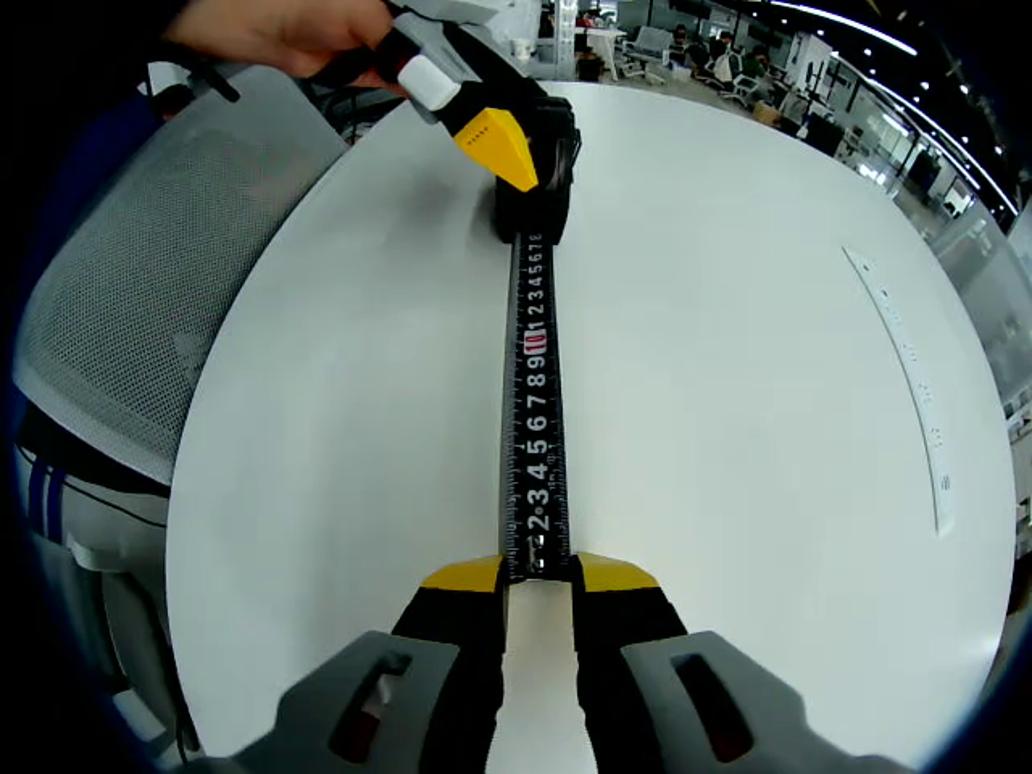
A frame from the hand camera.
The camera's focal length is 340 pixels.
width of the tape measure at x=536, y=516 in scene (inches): 1.0
